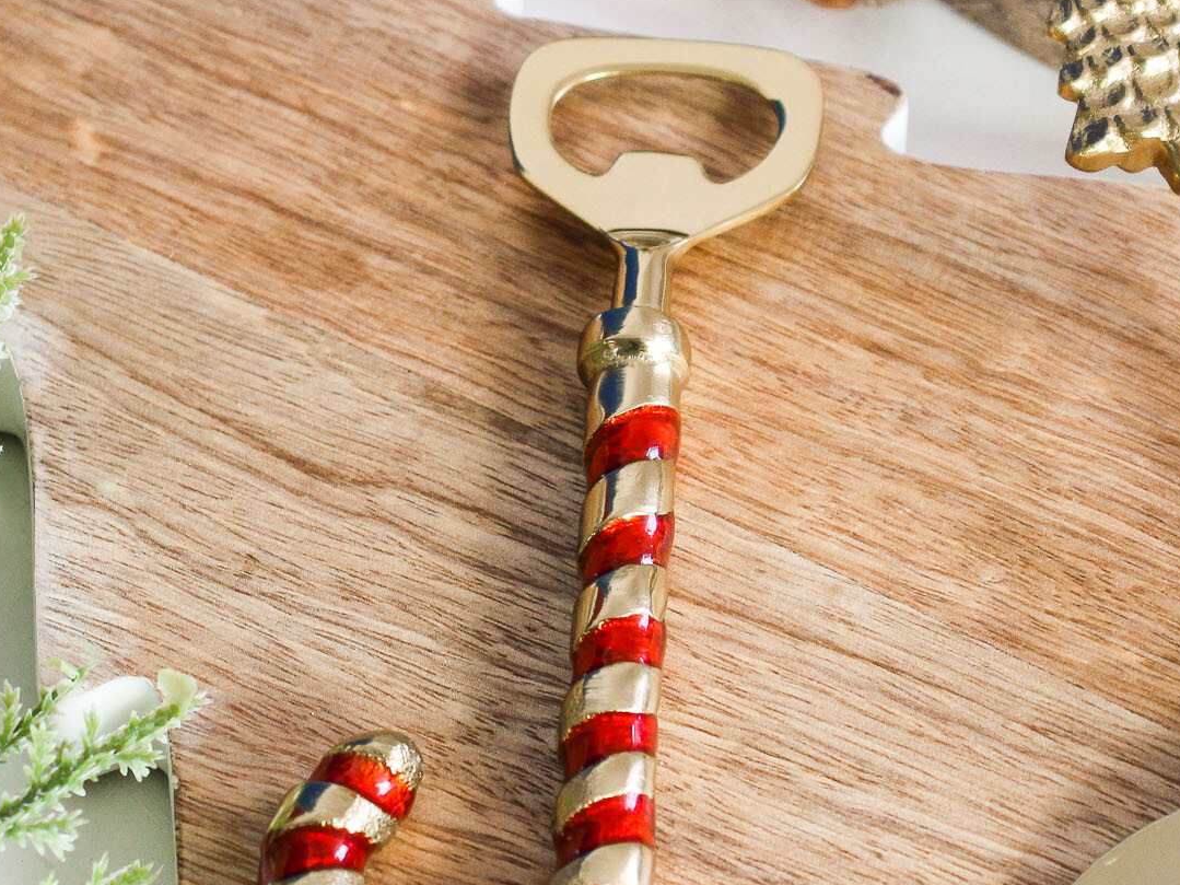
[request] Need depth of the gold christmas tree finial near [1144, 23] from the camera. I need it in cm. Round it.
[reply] The gold christmas tree finial near [1144, 23] sits about 38 cm away.
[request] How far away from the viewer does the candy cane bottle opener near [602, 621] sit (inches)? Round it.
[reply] 14 in from the camera.
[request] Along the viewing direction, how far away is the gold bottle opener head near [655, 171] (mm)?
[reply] Somewhere near 396 mm.
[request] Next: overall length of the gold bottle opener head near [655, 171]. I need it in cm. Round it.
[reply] close to 5 cm
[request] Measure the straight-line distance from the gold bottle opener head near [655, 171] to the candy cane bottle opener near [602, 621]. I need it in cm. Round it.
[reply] roughly 9 cm
